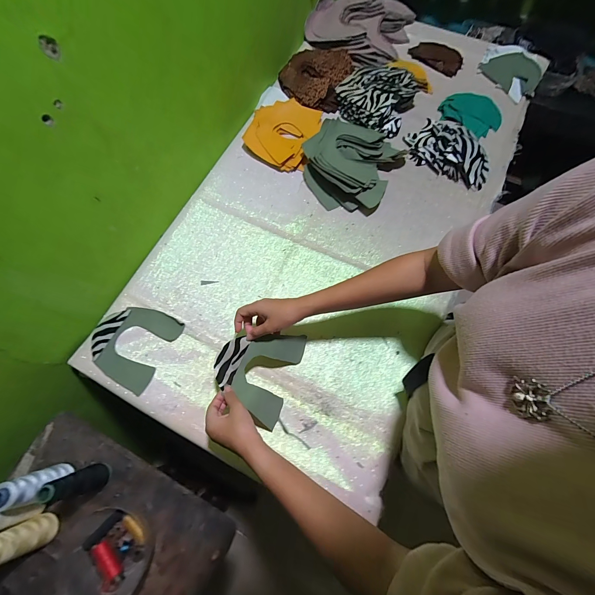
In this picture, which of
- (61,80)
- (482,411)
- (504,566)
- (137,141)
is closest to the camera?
(504,566)

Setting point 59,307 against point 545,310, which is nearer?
point 545,310

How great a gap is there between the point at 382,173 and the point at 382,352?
1.336ft

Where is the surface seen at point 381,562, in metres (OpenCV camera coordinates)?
(0.086, 0.273, 0.300)

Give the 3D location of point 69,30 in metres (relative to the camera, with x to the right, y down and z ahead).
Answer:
(-0.274, -0.320, 0.349)

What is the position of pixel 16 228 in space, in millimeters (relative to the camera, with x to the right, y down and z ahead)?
(-369, -91, 382)

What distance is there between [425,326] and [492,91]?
64.6 centimetres

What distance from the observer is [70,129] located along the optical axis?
15.40 inches

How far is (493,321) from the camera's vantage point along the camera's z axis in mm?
244

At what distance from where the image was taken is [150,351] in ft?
1.801

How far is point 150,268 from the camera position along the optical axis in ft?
2.022

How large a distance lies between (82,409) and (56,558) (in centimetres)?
29.5

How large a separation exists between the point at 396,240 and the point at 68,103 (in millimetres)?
577

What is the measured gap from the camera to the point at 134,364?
21.18 inches

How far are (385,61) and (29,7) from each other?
2.412 ft

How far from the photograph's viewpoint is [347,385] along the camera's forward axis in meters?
0.532

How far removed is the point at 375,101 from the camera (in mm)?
656

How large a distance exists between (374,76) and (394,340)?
0.617m

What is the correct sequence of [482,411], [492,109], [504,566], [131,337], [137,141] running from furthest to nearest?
1. [492,109]
2. [131,337]
3. [137,141]
4. [482,411]
5. [504,566]

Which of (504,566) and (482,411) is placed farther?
(482,411)

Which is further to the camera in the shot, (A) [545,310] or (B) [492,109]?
(B) [492,109]

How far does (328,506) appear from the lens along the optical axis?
341 mm

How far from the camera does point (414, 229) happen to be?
623 millimetres
